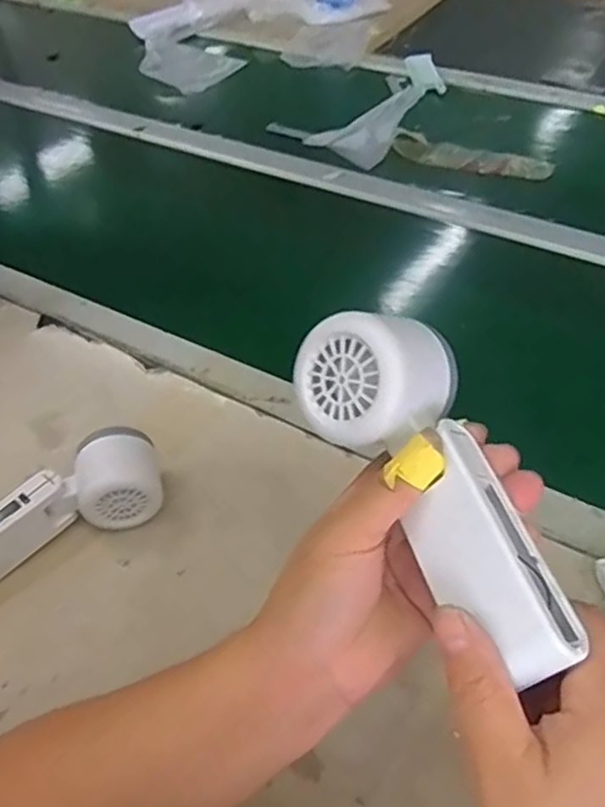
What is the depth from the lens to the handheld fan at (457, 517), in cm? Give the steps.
Edges: (342, 311), (529, 690)
Actual size across the line of sight ~ 18.1 cm
Size in the image = sqrt((529 - 342)**2 + (690 - 311)**2) = 423 px
Focal length ~ 660 px
Depth = focal length * actual size / size in the image = 660 * 18.1 / 423 = 28.2 cm
